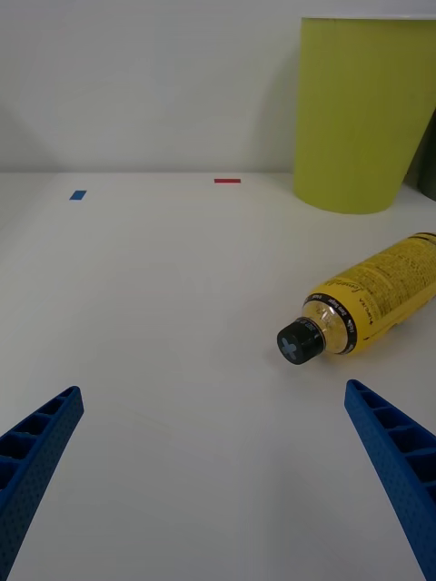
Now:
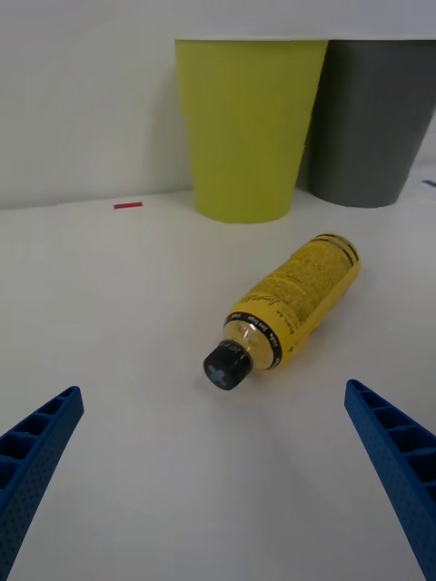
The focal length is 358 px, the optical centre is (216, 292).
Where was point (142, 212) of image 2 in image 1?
[239, 189]
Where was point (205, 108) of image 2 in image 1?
[321, 90]
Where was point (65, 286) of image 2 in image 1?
[162, 246]
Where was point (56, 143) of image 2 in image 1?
[172, 115]
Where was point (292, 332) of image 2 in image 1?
[371, 322]
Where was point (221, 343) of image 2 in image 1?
[297, 319]
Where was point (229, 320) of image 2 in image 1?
[309, 299]
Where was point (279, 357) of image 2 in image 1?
[353, 344]
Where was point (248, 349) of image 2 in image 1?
[323, 330]
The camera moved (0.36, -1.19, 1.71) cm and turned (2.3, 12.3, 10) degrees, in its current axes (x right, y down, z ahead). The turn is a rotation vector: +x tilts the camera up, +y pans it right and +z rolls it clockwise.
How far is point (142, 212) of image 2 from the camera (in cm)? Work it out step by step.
Same point in image 1: (239, 189)
Lens distortion: small
Without the rotation = (239, 189) rotated by (-2.3, -12.3, -10) degrees = (145, 207)
Parallax in y = 207 - 212 = -5 px, too small to triangulate
Depth by eye ~ 57.2 cm
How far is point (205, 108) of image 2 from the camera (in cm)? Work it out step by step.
Same point in image 1: (321, 90)
Lens distortion: small
Without the rotation = (321, 90) rotated by (-2.3, -12.3, -10) degrees = (207, 106)
Parallax in x = 207 - 205 = 2 px, too small to triangulate
Depth by eye ~ 44.7 cm
